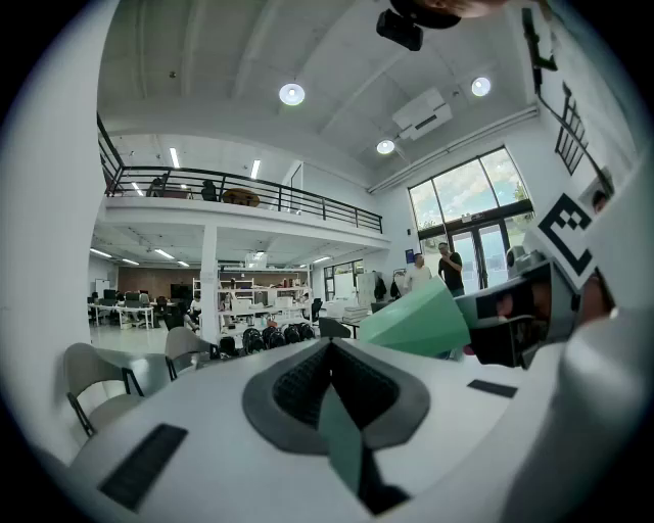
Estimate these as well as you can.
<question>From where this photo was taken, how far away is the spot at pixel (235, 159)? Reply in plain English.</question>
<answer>Around 4.4 m.</answer>
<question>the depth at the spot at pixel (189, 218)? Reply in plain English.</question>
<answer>About 2.2 m from the camera.</answer>
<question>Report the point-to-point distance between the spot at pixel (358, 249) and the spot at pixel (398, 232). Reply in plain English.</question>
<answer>I get 1.7 m.</answer>
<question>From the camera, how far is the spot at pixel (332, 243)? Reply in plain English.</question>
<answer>Estimated at 5.1 m.</answer>
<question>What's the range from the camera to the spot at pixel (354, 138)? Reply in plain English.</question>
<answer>The spot at pixel (354, 138) sits about 4.1 m away.</answer>
